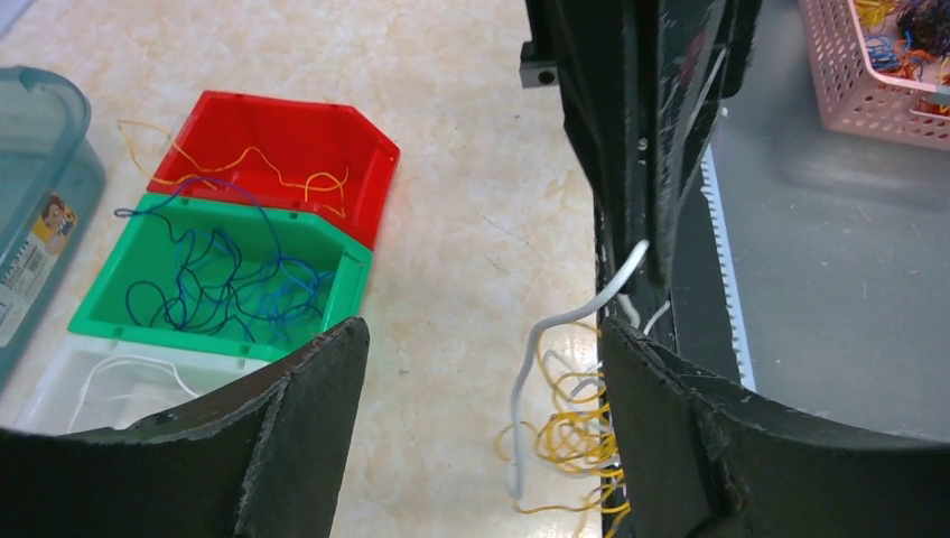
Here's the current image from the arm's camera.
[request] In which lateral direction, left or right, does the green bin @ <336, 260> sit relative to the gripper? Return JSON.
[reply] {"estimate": "left"}
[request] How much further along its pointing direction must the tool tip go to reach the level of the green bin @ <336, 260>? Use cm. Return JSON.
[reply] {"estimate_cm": 19.1}
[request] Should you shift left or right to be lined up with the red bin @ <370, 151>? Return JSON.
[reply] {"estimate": "left"}
